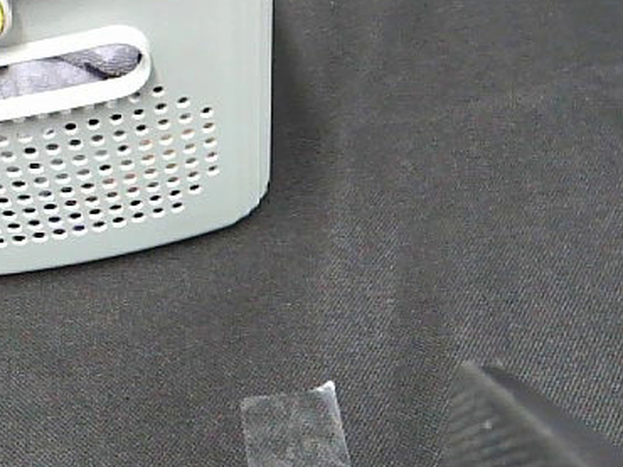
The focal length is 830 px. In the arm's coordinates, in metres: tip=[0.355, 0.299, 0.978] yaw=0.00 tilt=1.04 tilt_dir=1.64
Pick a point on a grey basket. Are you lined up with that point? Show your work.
Grey basket: at (63, 177)
Spot straight below the gripper: below the image
Gap right in the image ≈ -0.077 m
Gap up in the image ≈ 0.207 m
Image right, in the arm's axes = (cos(yaw), sin(yaw)) = (cos(0.00), sin(0.00)) = (1.000, 0.000)
Image up, in the arm's axes = (-sin(yaw), cos(yaw)) = (0.000, 1.000)
Move = gap right × image right + gap up × image up = -0.077 × (1.000, 0.000) + 0.207 × (0.000, 1.000) = (-0.077, 0.207) m
New position = tip + move = (0.355, 0.299) + (-0.077, 0.207) = (0.278, 0.506) m
Length of the move = √((-0.077)² + 0.207²) = 0.221 m
Lined up (within 0.02 m)? 0.221 ≥ 0.02, so no
